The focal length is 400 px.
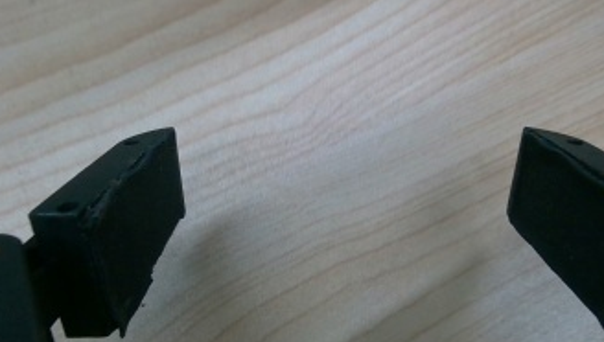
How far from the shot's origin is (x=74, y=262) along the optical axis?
6.7 cm

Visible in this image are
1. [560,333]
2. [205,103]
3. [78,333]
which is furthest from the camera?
[205,103]

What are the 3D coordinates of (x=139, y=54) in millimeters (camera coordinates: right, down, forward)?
(-57, -41, 141)

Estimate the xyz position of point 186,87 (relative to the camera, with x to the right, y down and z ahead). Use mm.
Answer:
(-39, -28, 135)

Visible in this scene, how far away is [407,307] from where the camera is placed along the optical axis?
107 millimetres

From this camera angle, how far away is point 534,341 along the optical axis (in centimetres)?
10.3

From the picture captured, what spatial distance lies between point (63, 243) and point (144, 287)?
0.020 meters

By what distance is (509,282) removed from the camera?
10.9 centimetres

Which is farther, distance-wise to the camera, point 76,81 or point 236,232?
point 76,81

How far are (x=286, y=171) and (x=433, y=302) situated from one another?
0.183ft

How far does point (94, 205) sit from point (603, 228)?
88 millimetres

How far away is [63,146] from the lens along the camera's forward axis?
12.7cm

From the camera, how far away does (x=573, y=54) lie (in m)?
0.140

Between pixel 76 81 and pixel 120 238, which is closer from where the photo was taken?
pixel 120 238

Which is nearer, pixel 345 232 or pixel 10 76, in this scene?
pixel 345 232

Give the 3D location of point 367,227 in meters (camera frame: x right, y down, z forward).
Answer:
(0.019, 0.016, 0.116)

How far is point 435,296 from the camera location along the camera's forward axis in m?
0.108

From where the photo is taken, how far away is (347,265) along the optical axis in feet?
0.367

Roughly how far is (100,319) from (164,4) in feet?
0.393

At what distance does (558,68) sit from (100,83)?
160mm

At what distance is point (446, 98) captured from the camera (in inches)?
5.23

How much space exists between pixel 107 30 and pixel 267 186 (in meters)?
0.085

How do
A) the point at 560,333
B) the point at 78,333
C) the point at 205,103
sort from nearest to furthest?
1. the point at 78,333
2. the point at 560,333
3. the point at 205,103
